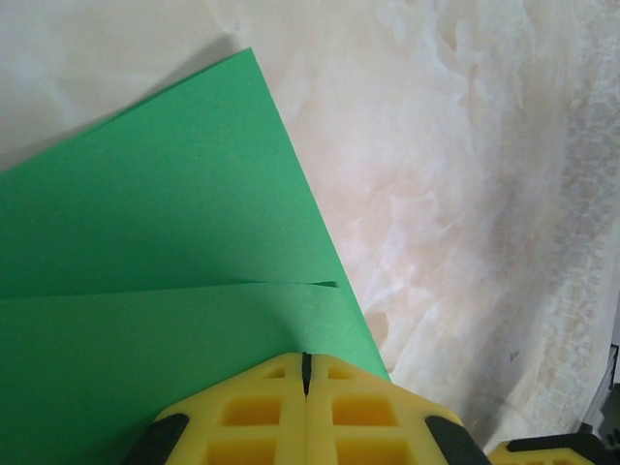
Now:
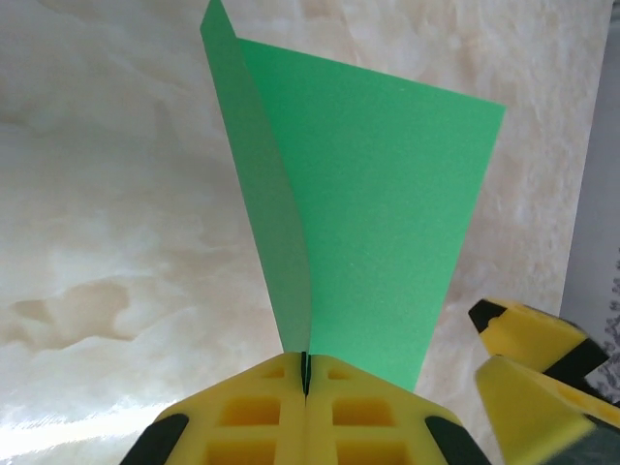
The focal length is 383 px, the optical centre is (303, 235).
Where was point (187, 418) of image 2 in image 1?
on the gripper
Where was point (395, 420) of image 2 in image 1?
on the gripper
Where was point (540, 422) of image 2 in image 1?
out of view
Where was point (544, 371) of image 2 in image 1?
out of view
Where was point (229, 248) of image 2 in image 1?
[456, 222]
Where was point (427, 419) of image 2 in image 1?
on the gripper
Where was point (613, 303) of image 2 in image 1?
out of view
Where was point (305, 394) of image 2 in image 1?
on the gripper
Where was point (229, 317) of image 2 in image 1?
[458, 303]
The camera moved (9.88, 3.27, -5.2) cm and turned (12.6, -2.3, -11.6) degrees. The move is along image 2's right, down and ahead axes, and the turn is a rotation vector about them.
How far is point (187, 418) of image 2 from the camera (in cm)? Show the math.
In image 1: it moves with the camera, so can't triangulate
Depth ≈ 6.3 cm
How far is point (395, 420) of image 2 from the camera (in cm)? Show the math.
In image 1: it moves with the camera, so can't triangulate
Depth ≈ 6.4 cm
